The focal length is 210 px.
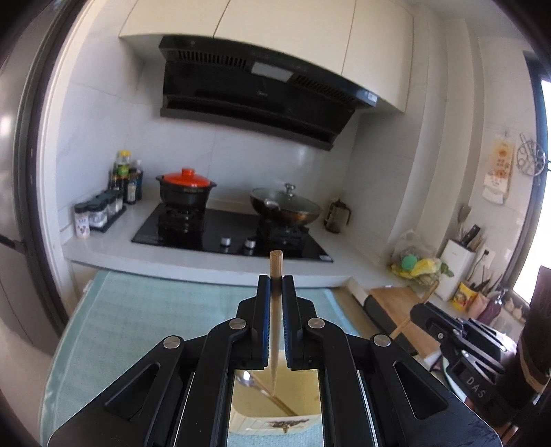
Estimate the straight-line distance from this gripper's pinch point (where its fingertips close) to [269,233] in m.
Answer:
0.720

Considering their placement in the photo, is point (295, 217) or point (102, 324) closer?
point (102, 324)

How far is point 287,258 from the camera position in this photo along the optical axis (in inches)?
29.80

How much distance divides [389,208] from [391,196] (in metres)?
0.055

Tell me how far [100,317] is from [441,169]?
134.0 centimetres

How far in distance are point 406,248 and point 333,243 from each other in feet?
1.175

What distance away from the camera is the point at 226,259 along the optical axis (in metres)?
0.651

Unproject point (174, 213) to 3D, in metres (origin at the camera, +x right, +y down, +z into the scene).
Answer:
(-0.377, -0.056, 0.745)

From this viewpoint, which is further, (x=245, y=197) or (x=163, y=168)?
(x=245, y=197)

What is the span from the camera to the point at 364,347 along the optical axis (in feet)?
0.210

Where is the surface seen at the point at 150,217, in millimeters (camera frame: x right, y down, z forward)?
(-495, -42, 754)

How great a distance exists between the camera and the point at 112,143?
68.5 cm

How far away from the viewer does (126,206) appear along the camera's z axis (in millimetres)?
802

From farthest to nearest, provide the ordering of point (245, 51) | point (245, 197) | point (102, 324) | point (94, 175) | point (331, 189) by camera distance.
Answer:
point (331, 189) → point (245, 197) → point (94, 175) → point (245, 51) → point (102, 324)

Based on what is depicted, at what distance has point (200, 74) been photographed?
0.656m

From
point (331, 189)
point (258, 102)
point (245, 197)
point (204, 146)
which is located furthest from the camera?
point (331, 189)

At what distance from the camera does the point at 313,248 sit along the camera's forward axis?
882 millimetres

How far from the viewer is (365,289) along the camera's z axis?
664 mm

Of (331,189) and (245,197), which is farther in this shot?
(331,189)

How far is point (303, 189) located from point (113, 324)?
42.57 inches

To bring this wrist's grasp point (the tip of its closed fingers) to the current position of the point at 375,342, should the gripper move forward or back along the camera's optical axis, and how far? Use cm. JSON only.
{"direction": "back", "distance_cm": 6.9}

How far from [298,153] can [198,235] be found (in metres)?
0.687

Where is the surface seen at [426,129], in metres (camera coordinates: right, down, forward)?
(0.665, -0.430, 0.678)

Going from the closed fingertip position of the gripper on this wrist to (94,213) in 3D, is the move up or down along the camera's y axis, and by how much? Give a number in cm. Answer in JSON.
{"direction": "up", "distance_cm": 8.4}

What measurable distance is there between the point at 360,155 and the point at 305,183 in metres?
0.357

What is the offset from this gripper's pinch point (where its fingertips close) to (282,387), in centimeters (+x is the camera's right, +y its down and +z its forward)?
(1.5, 23.9, 15.9)

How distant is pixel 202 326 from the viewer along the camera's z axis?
44.8 centimetres
